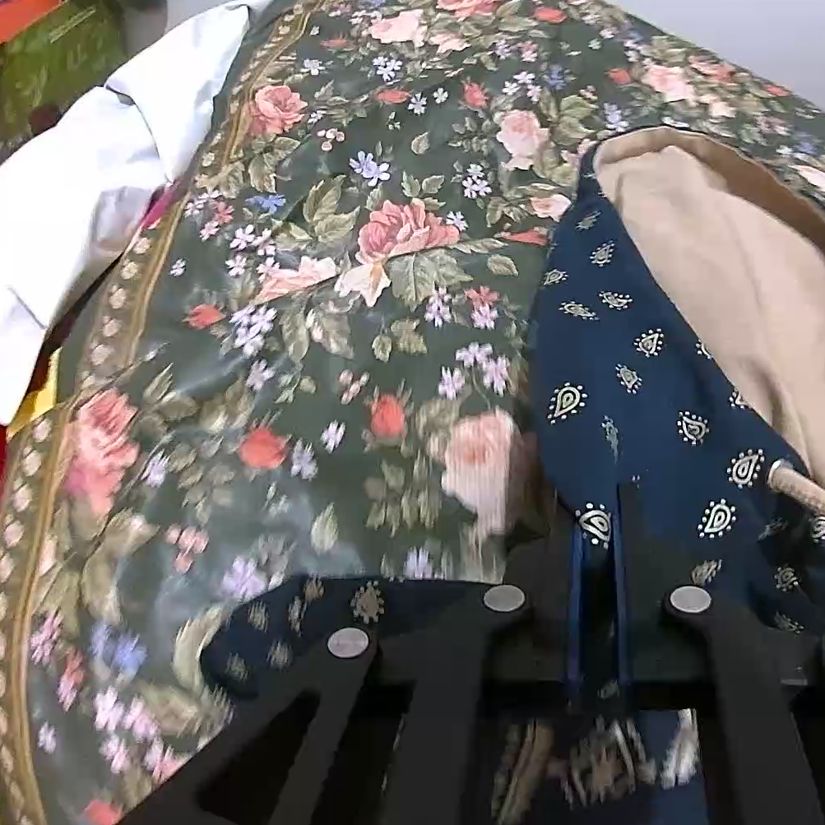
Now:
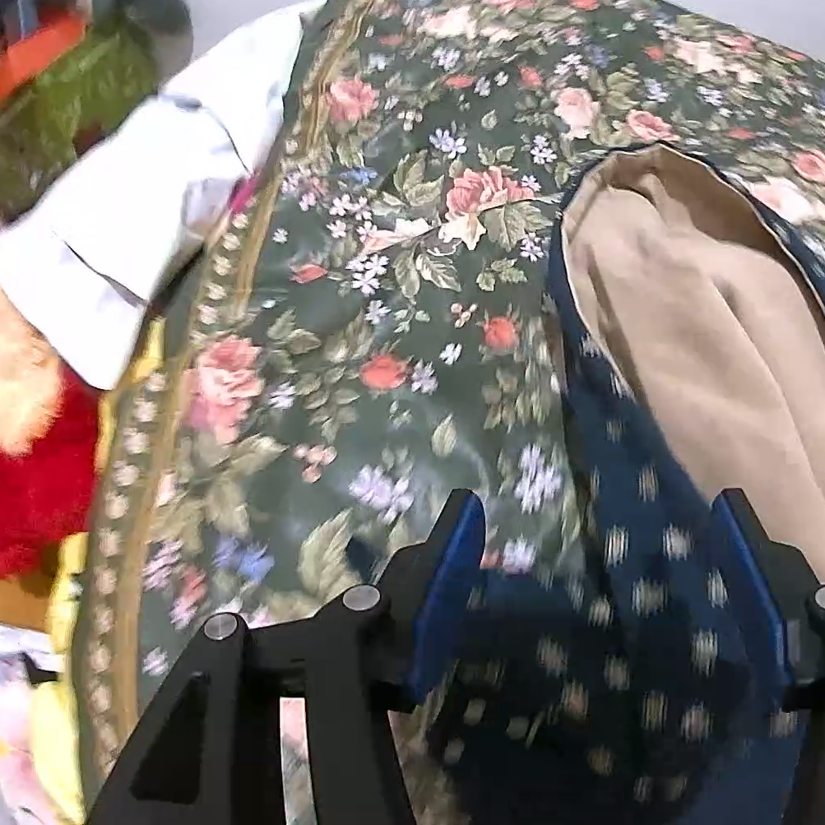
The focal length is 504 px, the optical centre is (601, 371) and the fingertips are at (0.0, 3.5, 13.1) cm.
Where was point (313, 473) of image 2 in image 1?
[185, 560]
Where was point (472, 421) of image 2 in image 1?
[354, 516]
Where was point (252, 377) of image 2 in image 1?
[126, 443]
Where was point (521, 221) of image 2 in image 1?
[432, 273]
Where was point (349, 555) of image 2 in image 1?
[203, 658]
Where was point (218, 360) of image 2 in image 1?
[95, 418]
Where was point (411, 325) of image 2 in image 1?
[295, 394]
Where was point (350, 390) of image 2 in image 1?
[226, 467]
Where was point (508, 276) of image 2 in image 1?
[407, 343]
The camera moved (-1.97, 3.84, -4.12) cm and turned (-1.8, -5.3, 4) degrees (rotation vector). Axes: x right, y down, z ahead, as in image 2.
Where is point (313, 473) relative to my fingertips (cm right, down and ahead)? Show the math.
Same point in image 1: (185, 560)
Lens distortion: too large to triangulate
Estimated depth ≈ 20.4 cm
Right of the camera ≈ -13.4 cm
Down from the camera ≈ 4.7 cm
From the fingertips = (right, down, depth) - fingertips = (-13.4, 4.7, 20.4) - (0.0, 3.5, 13.1) = (-13.4, 1.2, 7.3) cm
Between the fingers? no
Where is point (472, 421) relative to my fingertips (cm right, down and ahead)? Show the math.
Same point in image 1: (354, 516)
Lens distortion: too large to triangulate
Estimated depth ≈ 24.4 cm
Right of the camera ≈ -6.4 cm
Down from the camera ≈ 2.5 cm
From the fingertips = (right, down, depth) - fingertips = (-6.4, 2.5, 24.4) - (0.0, 3.5, 13.1) = (-6.4, -1.0, 11.3) cm
Between the fingers? no
